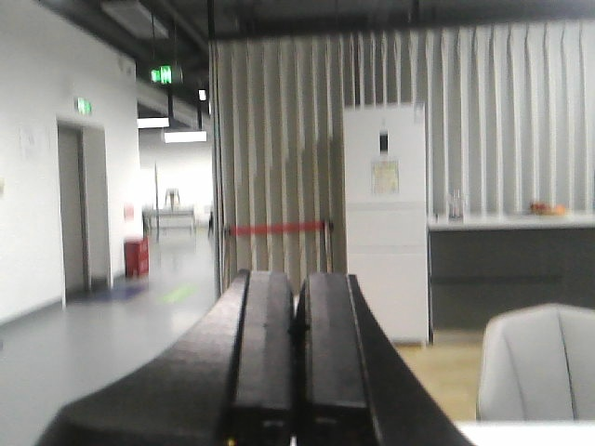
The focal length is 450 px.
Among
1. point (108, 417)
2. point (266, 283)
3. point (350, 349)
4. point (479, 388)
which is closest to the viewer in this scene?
point (108, 417)

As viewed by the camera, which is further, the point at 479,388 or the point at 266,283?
the point at 479,388

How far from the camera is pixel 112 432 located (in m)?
0.06

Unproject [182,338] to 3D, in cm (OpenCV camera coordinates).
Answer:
(-2.1, 2.5, 8.3)

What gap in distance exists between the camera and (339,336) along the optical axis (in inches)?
3.49

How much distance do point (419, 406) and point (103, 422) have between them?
0.153 ft

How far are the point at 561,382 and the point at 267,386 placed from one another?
4.123ft

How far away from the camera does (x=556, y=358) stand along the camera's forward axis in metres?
1.10

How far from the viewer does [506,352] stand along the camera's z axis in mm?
1098

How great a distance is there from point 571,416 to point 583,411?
30mm

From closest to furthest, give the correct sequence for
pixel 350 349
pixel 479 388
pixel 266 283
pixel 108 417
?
pixel 108 417 → pixel 350 349 → pixel 266 283 → pixel 479 388

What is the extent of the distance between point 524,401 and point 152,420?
121.5 centimetres

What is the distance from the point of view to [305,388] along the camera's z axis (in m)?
0.07

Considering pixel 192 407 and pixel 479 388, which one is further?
pixel 479 388

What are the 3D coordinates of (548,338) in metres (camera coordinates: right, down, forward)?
(0.611, 0.332, 1.122)

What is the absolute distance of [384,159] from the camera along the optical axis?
3.60 metres

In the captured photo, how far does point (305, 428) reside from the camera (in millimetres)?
72

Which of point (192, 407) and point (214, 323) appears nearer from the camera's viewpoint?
point (192, 407)

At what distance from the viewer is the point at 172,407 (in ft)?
0.22

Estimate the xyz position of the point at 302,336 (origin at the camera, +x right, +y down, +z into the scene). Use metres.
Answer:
(0.001, 0.027, 0.091)

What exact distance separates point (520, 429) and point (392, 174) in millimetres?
2788

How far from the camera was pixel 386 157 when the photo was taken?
3599 millimetres

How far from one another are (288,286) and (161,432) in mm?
51
